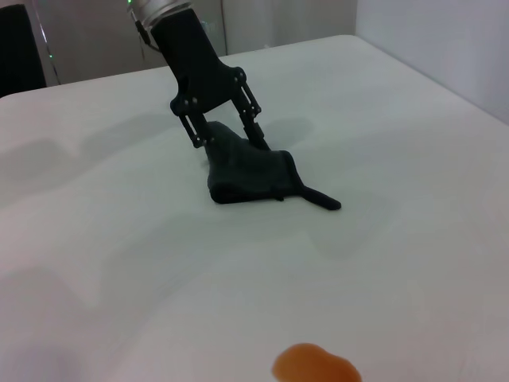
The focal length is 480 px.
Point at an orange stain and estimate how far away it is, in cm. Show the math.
Location: (305, 362)
Edge pixels: (274, 362), (350, 362)
Size in the image = 350 - 274 = 76 px
Actual size ≈ 5.1 cm
Distance = focal length * actual size / size in the image = 480 * 5.1 / 76 = 32.2 cm
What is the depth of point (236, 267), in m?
0.41
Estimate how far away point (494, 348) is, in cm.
33.6
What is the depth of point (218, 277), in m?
0.40
